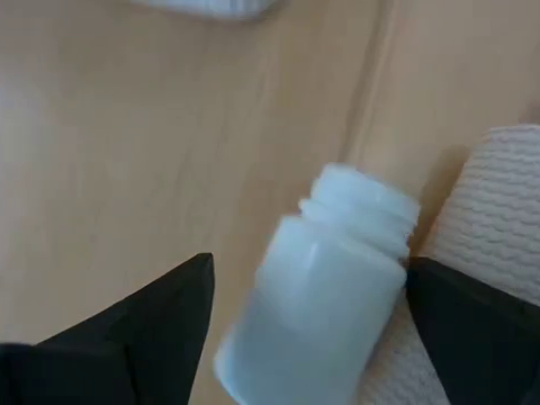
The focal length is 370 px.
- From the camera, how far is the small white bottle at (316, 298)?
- 9.5 centimeters
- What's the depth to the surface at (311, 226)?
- 9.9 centimeters
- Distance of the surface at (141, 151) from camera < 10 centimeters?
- No
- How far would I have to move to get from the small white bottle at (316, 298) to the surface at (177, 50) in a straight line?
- 9.9 centimeters
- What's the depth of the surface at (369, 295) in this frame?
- 9.6 centimeters
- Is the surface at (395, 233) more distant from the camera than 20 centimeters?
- No
